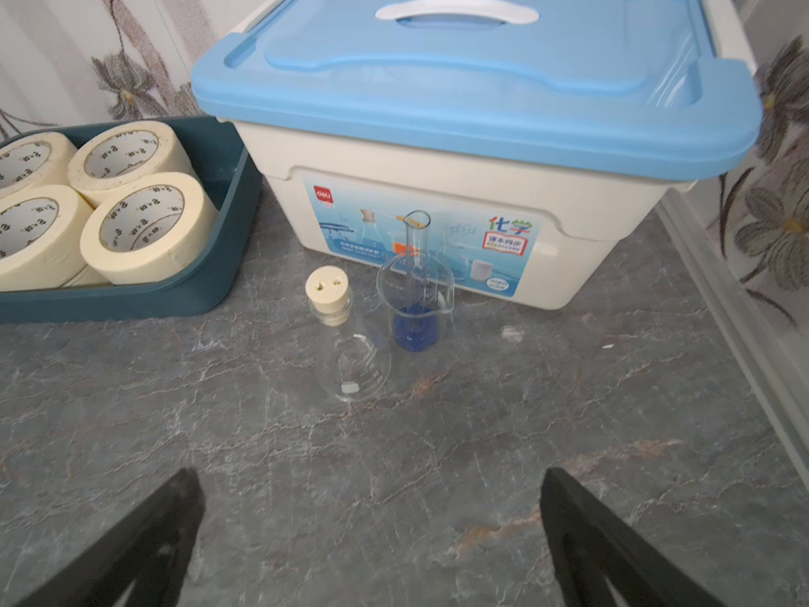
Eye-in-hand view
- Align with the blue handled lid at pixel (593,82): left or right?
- Right
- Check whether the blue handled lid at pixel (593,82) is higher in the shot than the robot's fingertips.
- Yes
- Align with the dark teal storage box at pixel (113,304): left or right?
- Left
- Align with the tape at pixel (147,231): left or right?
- Left
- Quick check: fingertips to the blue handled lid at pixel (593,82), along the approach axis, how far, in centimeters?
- 14.8 cm
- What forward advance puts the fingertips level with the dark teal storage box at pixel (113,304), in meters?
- 0.214 m
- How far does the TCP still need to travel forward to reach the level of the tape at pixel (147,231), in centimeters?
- 27.4 cm
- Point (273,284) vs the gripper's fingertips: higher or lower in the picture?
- Higher
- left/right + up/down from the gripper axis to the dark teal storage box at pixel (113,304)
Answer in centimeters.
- Left by 23.5 cm / down by 6.2 cm
